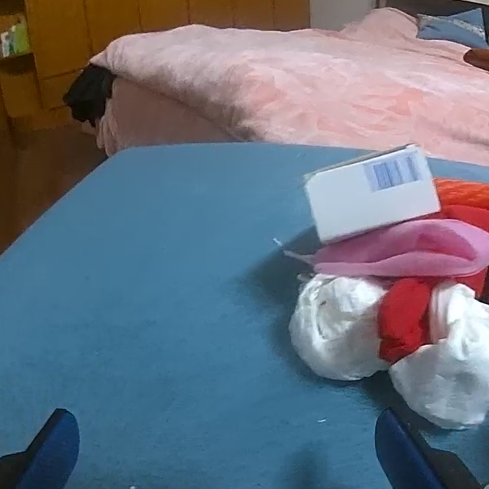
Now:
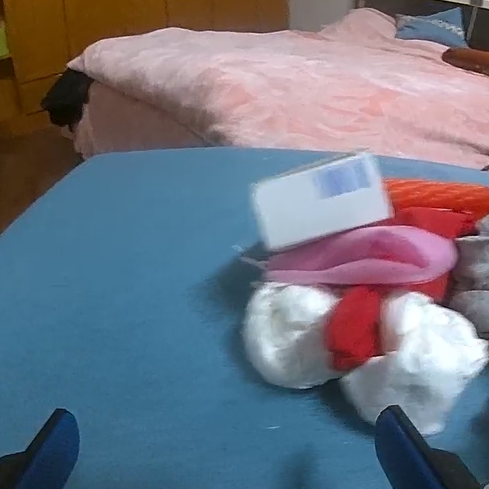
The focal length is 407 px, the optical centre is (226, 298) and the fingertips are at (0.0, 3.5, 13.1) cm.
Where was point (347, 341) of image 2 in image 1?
[398, 330]
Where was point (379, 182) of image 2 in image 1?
[429, 175]
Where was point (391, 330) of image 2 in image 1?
[440, 319]
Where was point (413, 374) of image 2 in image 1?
[462, 362]
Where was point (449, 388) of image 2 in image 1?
out of view
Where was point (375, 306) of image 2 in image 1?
[424, 297]
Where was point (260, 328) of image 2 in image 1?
[309, 318]
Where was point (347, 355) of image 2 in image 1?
[397, 345]
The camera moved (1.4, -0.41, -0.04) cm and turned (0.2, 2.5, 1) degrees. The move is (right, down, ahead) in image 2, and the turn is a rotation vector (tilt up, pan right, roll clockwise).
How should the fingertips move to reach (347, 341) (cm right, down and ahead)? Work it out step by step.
Match in image 1: (398, 330)
Lens distortion: too large to triangulate
Estimated depth ≈ 14.0 cm
Right of the camera = (x - centre x) · depth / focal length = (347 - 226) · 14.0 / 407 = 4.2 cm
Down from the camera = (y - centre y) · depth / focal length = (341 - 298) · 14.0 / 407 = 1.5 cm
From the fingertips = (right, down, depth) - fingertips = (4.2, 1.5, 14.0) - (0.0, 3.5, 13.1) = (4.2, -2.0, 0.9) cm
Would the fingertips close on that exact spot? maybe
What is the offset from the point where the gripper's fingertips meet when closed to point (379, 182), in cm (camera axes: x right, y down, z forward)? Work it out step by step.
Match in image 1: (429, 175)
Lens distortion: too large to triangulate
Estimated depth ≈ 15.8 cm
Right of the camera ≈ 6.5 cm
Down from the camera ≈ -4.9 cm
From the fingertips = (right, down, depth) - fingertips = (6.5, -4.9, 15.8) - (0.0, 3.5, 13.1) = (6.5, -8.4, 2.7) cm
Would the fingertips close on that exact spot? no
